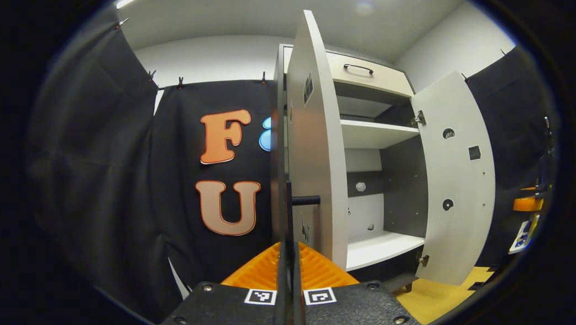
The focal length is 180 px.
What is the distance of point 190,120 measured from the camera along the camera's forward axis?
82.0cm

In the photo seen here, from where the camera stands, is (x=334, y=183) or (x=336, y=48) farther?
(x=336, y=48)

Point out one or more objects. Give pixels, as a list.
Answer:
- thin black handle [289,214]

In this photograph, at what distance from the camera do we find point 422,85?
1.392 m

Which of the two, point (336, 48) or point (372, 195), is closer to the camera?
point (372, 195)

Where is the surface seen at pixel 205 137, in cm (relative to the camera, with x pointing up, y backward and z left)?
(14.3, -82.2, 42.5)

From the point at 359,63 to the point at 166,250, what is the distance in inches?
49.93

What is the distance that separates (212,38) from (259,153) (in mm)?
1758

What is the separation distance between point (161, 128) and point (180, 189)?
377 millimetres

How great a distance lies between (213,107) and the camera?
0.856m

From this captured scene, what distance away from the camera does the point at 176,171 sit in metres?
0.767

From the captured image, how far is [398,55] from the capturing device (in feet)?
5.353

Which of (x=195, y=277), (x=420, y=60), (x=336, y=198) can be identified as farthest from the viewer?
(x=420, y=60)

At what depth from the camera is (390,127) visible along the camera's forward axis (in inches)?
18.32

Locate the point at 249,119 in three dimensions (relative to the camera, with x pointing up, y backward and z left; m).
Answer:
(0.254, -0.872, 0.202)

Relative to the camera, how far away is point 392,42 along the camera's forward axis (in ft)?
4.702

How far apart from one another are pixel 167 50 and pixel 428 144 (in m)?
2.403

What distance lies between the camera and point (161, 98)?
75.2 cm
